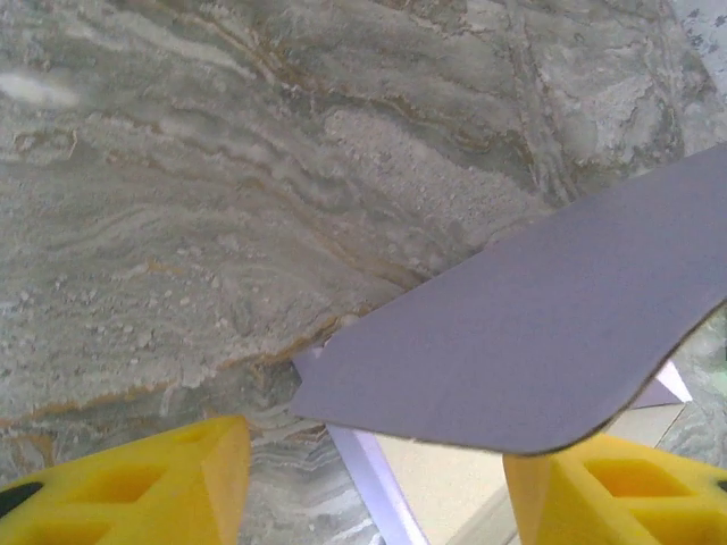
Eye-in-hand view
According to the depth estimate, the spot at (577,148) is 36 cm from the camera.
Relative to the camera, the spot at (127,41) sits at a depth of 22 cm.
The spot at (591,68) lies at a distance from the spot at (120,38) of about 39 cm.
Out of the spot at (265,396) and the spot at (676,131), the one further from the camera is the spot at (676,131).
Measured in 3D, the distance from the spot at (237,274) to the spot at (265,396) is 6 cm.
